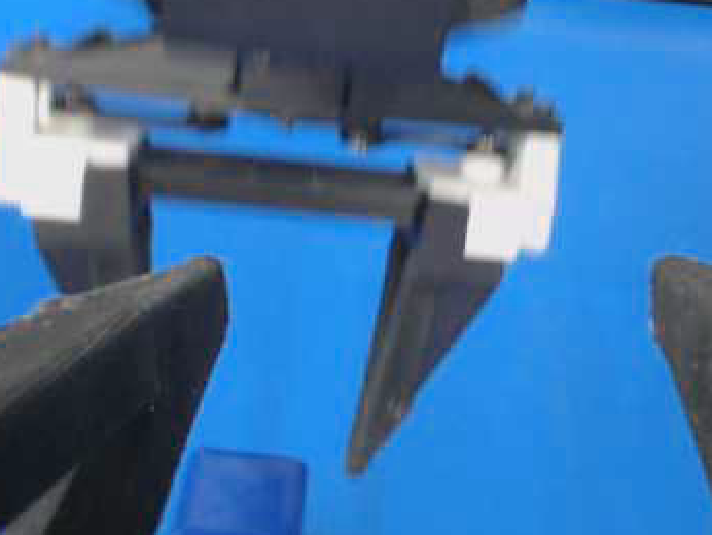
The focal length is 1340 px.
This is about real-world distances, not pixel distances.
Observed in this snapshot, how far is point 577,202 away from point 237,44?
1.241ft

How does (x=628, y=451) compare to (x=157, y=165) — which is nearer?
(x=157, y=165)

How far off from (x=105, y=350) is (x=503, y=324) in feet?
1.472

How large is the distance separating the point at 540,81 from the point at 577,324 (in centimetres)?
18.9

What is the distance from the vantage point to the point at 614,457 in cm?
50.8

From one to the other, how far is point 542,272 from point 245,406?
0.153 metres

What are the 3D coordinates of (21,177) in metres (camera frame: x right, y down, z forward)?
(-0.075, -0.020, 0.309)

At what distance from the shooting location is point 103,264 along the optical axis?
0.317m

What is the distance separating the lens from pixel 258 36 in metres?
0.272

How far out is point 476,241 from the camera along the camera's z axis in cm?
31.1

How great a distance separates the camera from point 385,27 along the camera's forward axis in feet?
0.886

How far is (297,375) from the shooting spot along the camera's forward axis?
528 millimetres

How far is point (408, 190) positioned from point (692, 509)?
239 millimetres

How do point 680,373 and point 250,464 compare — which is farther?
point 250,464

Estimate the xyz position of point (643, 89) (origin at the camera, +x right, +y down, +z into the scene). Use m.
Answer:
(0.155, -0.096, 0.711)

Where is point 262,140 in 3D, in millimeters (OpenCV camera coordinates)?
(-45, -61, 645)

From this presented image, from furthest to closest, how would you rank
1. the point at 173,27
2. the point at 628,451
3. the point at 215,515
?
the point at 628,451 > the point at 215,515 > the point at 173,27

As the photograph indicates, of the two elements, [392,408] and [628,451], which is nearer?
[392,408]

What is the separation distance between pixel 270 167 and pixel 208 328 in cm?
16.5

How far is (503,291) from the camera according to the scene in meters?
0.576

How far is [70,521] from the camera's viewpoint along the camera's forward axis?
0.420 ft

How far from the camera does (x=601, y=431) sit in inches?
20.39

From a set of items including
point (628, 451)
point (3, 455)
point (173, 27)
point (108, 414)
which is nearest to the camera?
point (3, 455)
